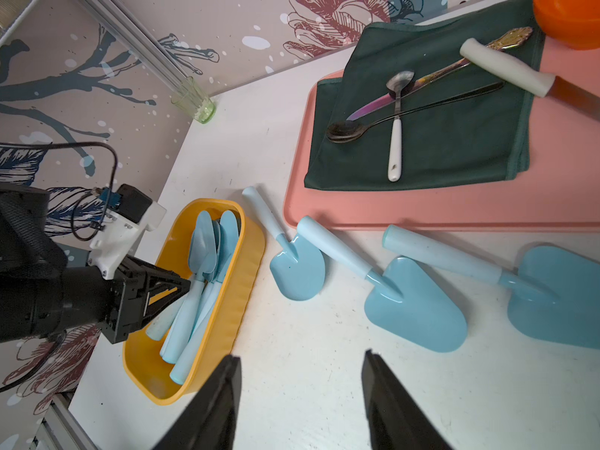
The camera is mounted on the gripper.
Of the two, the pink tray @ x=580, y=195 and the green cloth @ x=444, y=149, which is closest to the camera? the pink tray
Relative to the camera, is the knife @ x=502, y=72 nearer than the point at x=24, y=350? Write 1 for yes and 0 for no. 1
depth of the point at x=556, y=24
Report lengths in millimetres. approx. 238mm
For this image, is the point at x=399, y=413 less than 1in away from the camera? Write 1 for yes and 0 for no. 0
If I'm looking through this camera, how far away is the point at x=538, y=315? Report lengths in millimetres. approx. 207mm
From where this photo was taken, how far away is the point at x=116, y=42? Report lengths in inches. approx. 22.7in
